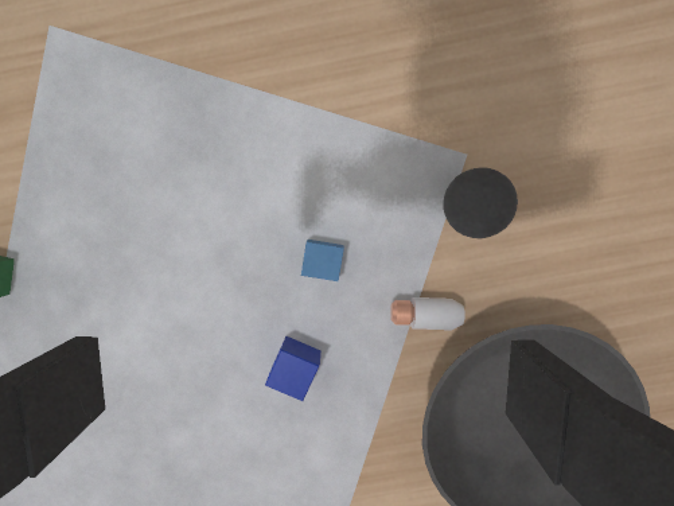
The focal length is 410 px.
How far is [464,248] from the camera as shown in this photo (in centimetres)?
27.9

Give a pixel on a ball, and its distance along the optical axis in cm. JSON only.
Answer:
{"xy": [480, 202], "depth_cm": 23.1}

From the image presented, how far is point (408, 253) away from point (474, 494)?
0.550ft

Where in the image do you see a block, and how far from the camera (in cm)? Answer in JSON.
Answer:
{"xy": [322, 260], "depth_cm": 26.2}

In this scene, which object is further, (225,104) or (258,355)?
(258,355)

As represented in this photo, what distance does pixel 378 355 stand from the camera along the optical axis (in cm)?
28.8

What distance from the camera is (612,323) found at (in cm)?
28.6

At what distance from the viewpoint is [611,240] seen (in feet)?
0.91

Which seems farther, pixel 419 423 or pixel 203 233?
pixel 419 423

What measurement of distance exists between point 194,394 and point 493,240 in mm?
236

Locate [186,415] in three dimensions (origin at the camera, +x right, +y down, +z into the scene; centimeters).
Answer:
(-10.9, 11.7, 29.4)

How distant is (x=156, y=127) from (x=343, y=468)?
272 mm

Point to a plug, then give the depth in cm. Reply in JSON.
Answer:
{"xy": [428, 314], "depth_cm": 26.3}

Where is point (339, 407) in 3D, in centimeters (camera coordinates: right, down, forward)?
(0.2, 11.1, 29.3)

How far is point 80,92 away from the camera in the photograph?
264mm

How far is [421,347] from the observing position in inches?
11.36

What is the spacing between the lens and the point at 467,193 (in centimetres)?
23.5

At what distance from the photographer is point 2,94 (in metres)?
0.27

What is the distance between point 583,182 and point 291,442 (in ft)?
0.89

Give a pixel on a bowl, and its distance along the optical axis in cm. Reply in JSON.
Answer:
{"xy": [482, 432], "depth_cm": 29.3}

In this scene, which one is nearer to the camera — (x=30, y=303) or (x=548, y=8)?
(x=548, y=8)
